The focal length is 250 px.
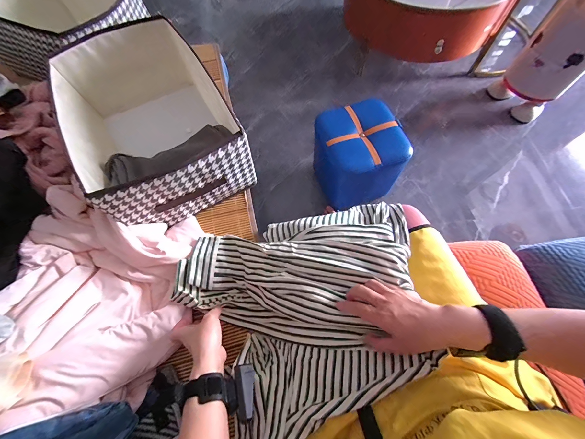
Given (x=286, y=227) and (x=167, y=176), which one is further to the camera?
(x=286, y=227)

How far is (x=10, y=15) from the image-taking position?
31.15 inches

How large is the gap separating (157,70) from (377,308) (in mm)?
775

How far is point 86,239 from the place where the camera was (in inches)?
19.36

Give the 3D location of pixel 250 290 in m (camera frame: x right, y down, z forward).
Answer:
(-0.084, 0.142, 0.502)

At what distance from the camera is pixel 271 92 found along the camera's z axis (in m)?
1.38

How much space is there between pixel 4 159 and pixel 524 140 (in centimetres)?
173.9

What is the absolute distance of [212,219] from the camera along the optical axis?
0.60 metres

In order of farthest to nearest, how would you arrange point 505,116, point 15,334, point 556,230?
point 505,116, point 556,230, point 15,334

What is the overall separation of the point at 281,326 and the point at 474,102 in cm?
150.4

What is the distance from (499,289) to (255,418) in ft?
1.72

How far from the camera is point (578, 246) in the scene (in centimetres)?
56.0

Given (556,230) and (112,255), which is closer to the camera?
(112,255)

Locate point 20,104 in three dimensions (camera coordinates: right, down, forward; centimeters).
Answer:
(-61.6, -26.0, 57.3)

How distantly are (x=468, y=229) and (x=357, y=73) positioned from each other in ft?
3.23

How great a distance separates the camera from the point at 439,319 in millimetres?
335

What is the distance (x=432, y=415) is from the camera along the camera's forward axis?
12.48 inches

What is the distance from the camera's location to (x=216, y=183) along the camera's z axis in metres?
0.53

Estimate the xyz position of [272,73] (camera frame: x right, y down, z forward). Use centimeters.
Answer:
(-12.3, -88.7, 153.2)

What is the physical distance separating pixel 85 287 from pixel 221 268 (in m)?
0.25

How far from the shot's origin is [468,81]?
51.34 inches

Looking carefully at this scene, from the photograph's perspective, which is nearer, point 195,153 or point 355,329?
point 355,329

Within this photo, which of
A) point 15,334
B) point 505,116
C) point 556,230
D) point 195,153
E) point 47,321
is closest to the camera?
point 15,334
